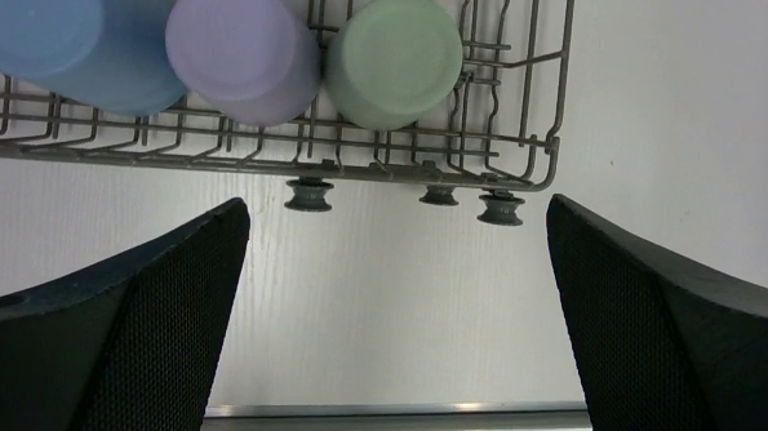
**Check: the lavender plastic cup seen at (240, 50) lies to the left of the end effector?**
yes

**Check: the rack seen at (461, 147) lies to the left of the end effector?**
no

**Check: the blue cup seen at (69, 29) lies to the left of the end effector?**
yes

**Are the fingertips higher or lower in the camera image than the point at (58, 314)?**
In the camera image, the fingertips appear higher than the point at (58, 314).

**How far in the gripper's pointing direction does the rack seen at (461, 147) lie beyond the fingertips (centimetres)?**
It's 16.8 cm.

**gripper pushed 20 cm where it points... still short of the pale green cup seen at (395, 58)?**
no

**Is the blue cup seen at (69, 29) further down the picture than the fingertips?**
No.

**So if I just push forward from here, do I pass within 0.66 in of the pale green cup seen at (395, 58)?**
no

